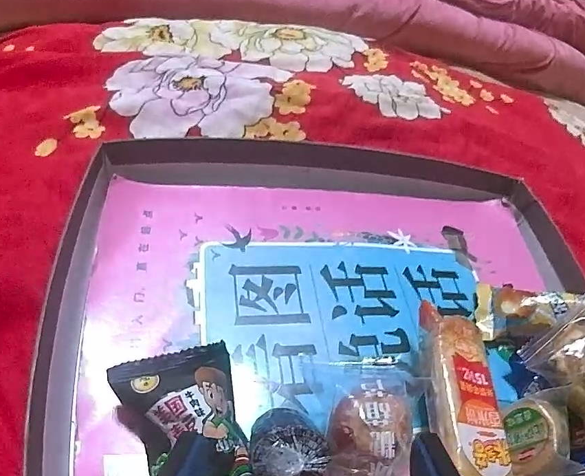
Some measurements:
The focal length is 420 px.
Query: Please tell me the depth of the black peanut packet at x=185, y=404 as seen from the camera.
Options: 30.2 cm | 20.5 cm | 44.3 cm | 14.0 cm
Result: 14.0 cm
Query: Of the point at x=110, y=329 and the dark round snack at x=289, y=457, which has the smaller depth?
Options: the point at x=110, y=329 | the dark round snack at x=289, y=457
Result: the dark round snack at x=289, y=457
Query: Length of the straight line joining the tray at x=61, y=342 and the point at x=549, y=278?
Options: 77.2 cm | 18.3 cm | 47.8 cm | 29.6 cm
Result: 29.6 cm
Query: Quick one: depth of the tray at x=61, y=342?
Options: 27.0 cm | 16.1 cm
Result: 16.1 cm
